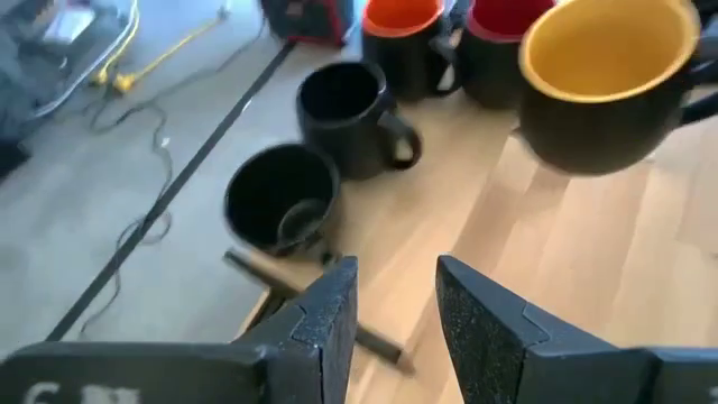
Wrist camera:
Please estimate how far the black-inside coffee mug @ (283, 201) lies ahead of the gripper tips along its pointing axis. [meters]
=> Roughly 0.27 meters ahead of the tips.
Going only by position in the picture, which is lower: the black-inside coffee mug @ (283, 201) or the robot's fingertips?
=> In the picture, the robot's fingertips appear lower than the black-inside coffee mug @ (283, 201).
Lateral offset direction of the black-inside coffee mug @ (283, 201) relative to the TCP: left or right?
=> Confirmed: left.
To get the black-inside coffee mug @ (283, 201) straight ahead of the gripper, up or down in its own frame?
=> It's down.
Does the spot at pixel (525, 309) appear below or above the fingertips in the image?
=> In the image, the spot at pixel (525, 309) is below the fingertips.
